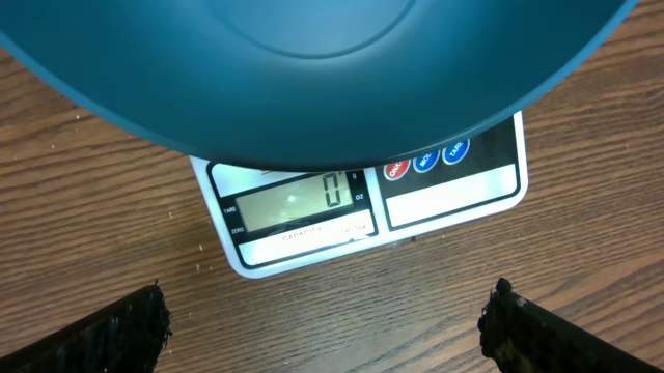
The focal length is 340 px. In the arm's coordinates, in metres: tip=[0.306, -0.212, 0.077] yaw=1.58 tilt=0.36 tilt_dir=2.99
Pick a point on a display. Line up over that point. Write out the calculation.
Display: at (301, 202)
Spot straight below the gripper: (322, 242)
Offset right in the picture: about -0.011 m
Offset up in the picture: about 0.020 m
Picture right, in the arm's axes = (cos(yaw), sin(yaw)) = (cos(1.58), sin(1.58)) = (-0.009, 1.000)
Picture up, in the arm's axes = (-sin(yaw), cos(yaw)) = (-1.000, -0.009)
Move = offset right * picture right + offset up * picture up = -0.011 * (-0.009, 1.000) + 0.020 * (-1.000, -0.009) = (-0.020, -0.011) m
New position = tip + move = (0.306, -0.212) + (-0.020, -0.011) = (0.286, -0.223) m
Distance to move = sqrt((-0.020)^2 + (-0.011)^2) = 0.023 m
Lined up to begin with (within 0.02 m)? 0.023 >= 0.02, so no
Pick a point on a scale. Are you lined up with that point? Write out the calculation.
Scale: at (447, 197)
Spot straight below the gripper: (322, 242)
Offset right in the picture: about 0.060 m
Offset up in the picture: about 0.021 m
Picture right, in the arm's axes = (cos(yaw), sin(yaw)) = (cos(1.58), sin(1.58)) = (-0.009, 1.000)
Picture up, in the arm's axes = (-sin(yaw), cos(yaw)) = (-1.000, -0.009)
Move = offset right * picture right + offset up * picture up = 0.060 * (-0.009, 1.000) + 0.021 * (-1.000, -0.009) = (-0.022, 0.060) m
New position = tip + move = (0.306, -0.212) + (-0.022, 0.060) = (0.284, -0.152) m
Distance to move = sqrt((-0.022)^2 + 0.060^2) = 0.064 m
Lined up (within 0.02 m)? 0.064 >= 0.02, so no
